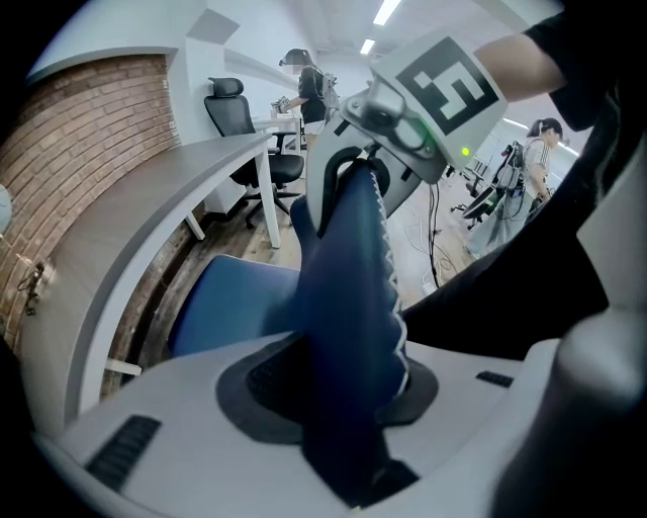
(1) Estimate the distance that separates the surface at <225, 159> and the surface at <233, 255>. Give it in centimeters.
Solution: Roughly 83.2 cm
(2) What's the distance from my viewpoint to the surface at <200, 266> in centimeters?
Solution: Roughly 93.6 cm
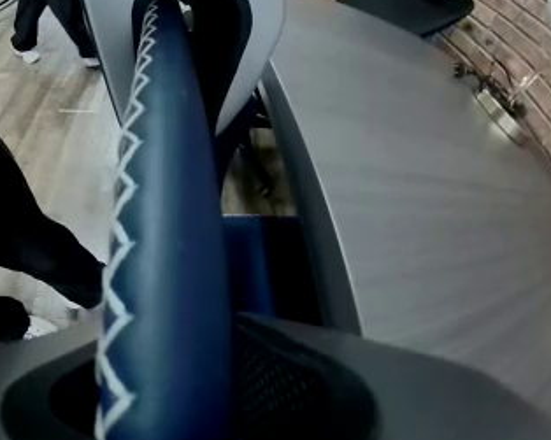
(3) Estimate the distance that separates the surface at <276, 207> and the surface at <397, 53>. Give it in centimeters.
Solution: Roughly 76.8 cm
(4) What's the distance from my viewpoint to the surface at <276, 207> in centimeters?
Solution: Roughly 108.4 cm
